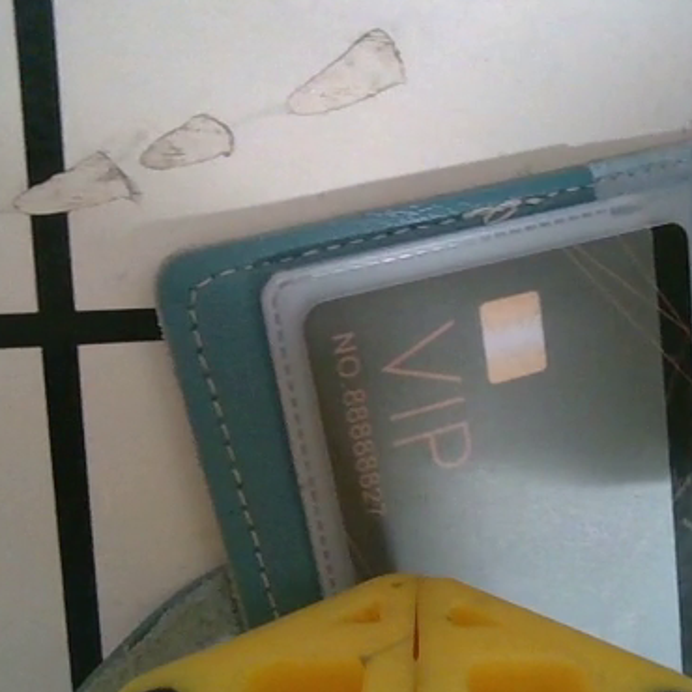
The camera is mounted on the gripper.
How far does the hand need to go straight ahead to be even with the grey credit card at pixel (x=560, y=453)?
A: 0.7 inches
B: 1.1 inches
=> A
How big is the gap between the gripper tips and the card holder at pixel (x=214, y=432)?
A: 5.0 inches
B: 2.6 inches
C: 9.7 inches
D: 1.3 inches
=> D
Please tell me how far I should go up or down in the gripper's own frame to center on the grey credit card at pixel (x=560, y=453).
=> up: 0.5 inches
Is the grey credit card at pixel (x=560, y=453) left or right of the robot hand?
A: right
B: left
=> A
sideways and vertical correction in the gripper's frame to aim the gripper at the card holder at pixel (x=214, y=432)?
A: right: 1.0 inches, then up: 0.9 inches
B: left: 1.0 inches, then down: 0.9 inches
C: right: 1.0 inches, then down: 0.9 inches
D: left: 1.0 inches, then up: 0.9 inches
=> D
